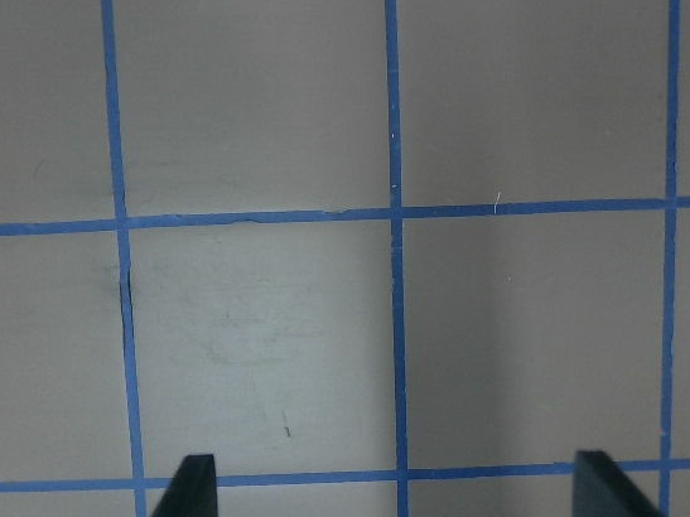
Pixel (568, 62) is at a depth of 0.498m.
The distance between the lens and pixel (482, 344) is 0.522m.
The distance from the camera to pixel (201, 51) is 0.497m.
